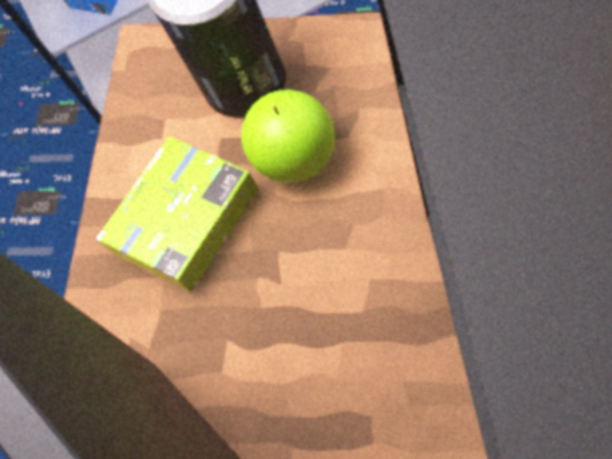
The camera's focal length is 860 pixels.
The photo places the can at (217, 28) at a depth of 580 mm.
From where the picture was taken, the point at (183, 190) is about 629 mm away.
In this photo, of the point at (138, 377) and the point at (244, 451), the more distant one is the point at (244, 451).
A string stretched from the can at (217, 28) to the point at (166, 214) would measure 135 mm.
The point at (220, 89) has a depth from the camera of 639 mm.
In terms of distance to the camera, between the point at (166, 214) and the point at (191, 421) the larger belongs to the point at (166, 214).
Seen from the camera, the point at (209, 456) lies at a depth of 447 mm.
